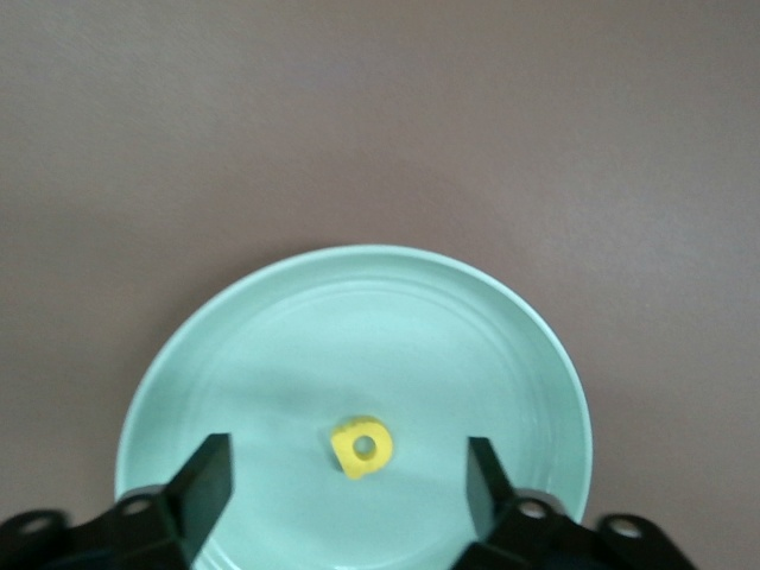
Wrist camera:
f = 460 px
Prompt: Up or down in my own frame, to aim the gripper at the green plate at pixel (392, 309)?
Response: up

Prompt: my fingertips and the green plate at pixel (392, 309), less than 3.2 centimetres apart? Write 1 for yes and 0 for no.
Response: 0

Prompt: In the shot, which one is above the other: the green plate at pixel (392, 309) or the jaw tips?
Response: the green plate at pixel (392, 309)

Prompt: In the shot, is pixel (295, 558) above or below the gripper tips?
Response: below

